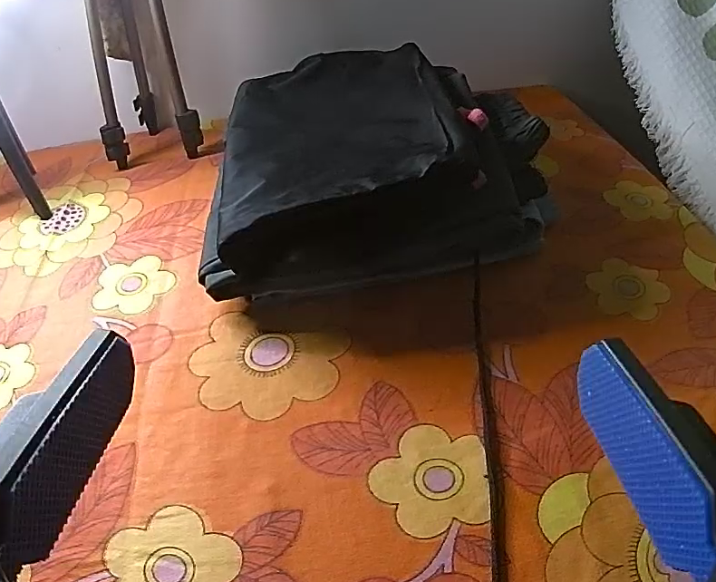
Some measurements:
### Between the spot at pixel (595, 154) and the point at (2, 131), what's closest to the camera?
the point at (2, 131)

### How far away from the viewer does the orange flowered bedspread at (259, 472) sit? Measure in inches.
approx. 11.5 inches

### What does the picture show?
A folded stack of dark fabric sits on an orange flowered cloth between two gripper jaws, with thin metal legs behind it.

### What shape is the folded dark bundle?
It is roughly rectangular, like a flattened block.

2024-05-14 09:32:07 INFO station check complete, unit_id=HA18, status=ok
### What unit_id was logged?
The logged unit_id is HA18.

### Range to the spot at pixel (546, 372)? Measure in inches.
approx. 13.0 inches

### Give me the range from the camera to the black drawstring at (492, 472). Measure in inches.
approx. 11.1 inches

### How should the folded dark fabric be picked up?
Grip it gently from both sides and keep it level so it doesn't unfold.

